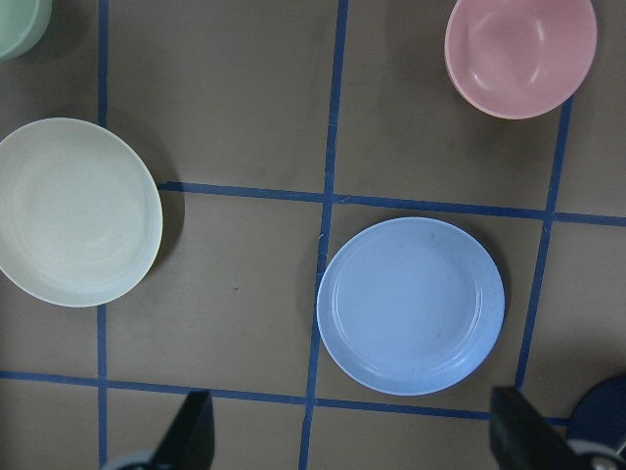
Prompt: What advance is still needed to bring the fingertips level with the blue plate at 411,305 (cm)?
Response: around 34.6 centimeters

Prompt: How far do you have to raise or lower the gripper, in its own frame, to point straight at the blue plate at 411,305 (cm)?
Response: down 6.0 centimeters

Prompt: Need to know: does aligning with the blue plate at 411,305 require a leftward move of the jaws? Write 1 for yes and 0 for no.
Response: 0

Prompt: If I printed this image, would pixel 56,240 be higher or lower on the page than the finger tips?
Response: higher

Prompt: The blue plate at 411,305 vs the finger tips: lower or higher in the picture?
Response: higher

